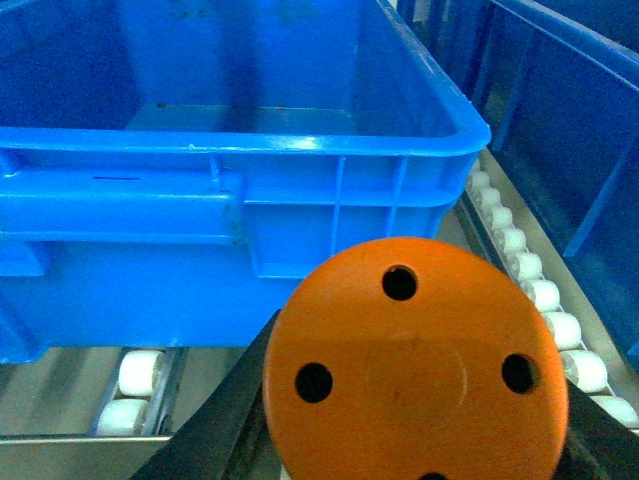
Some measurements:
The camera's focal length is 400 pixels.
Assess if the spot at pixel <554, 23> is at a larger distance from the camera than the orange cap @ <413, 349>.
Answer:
Yep.
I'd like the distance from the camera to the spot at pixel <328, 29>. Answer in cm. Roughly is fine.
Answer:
50 cm.
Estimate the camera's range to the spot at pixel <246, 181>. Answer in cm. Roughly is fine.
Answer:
16 cm.
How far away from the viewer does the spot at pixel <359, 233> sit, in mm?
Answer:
179 mm.
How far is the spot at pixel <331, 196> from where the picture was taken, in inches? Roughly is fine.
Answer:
6 in.
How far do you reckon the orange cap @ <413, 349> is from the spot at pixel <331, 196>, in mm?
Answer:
105 mm.
